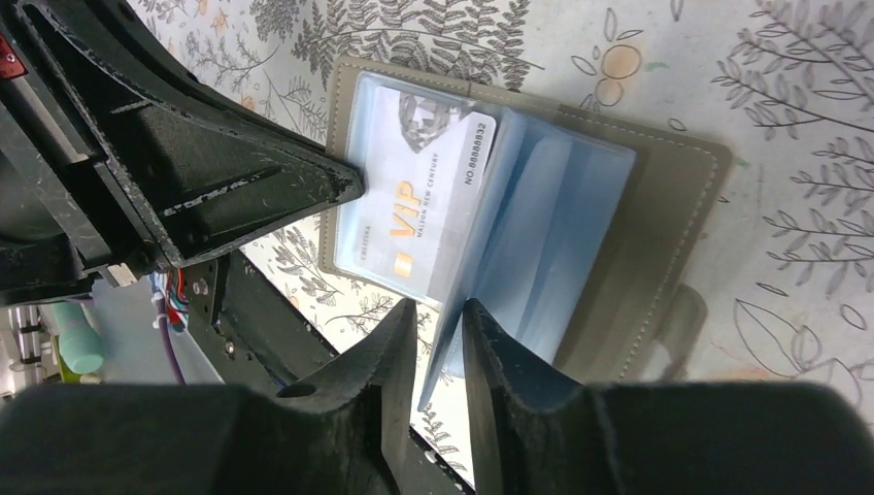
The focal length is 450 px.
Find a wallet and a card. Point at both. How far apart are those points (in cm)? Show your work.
Wallet: at (574, 255), depth ≈ 15.5 cm
Card: at (429, 134), depth ≈ 17.9 cm
Difference across the image ≈ 7.0 cm
Depth difference = 17.9 - 15.5 = 2.4 cm
Distance = √(difference across the image² + depth difference²) = √(7.0² + 2.4²) = 7.4 cm
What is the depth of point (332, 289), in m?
0.267
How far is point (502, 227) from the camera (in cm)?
16.3
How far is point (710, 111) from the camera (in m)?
0.134
